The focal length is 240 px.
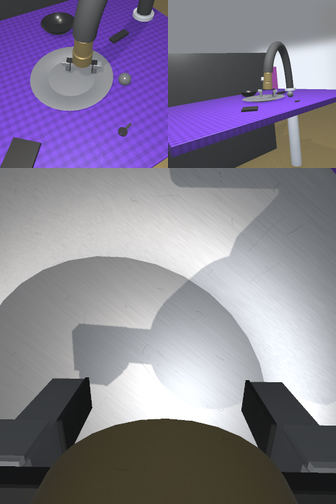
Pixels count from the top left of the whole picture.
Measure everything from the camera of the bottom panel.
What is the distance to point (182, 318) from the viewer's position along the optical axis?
0.11 m

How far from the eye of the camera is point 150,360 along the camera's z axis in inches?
4.56

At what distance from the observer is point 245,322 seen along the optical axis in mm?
106

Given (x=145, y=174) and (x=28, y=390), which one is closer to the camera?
(x=145, y=174)

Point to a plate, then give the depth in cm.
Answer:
(162, 294), 10.7 cm

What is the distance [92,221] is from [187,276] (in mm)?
46

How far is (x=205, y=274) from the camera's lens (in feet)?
0.33

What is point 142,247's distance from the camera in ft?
0.33

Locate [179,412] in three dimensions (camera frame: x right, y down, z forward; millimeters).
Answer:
(6, 39, 121)

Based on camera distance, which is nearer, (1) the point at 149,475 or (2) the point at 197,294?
(1) the point at 149,475

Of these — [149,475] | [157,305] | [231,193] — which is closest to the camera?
[149,475]

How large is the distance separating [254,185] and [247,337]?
5.9 cm

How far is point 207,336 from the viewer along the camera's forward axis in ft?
0.36

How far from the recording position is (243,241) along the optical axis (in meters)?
0.09

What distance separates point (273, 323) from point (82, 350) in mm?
90

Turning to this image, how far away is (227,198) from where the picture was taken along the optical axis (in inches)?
3.47

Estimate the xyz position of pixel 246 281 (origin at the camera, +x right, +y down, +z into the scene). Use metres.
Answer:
(0.033, -0.023, 0.098)

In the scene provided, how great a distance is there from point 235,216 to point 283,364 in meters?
0.07
